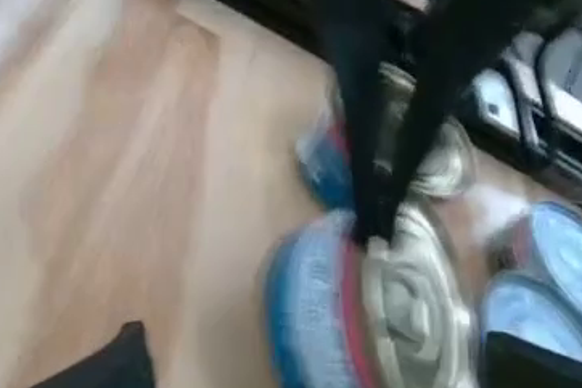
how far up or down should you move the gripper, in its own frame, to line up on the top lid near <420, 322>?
down 3.0 cm
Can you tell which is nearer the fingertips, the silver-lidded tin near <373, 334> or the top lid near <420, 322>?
silver-lidded tin
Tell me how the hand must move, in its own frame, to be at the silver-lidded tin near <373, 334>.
right 1.7 cm, down 2.0 cm, forward 4.6 cm
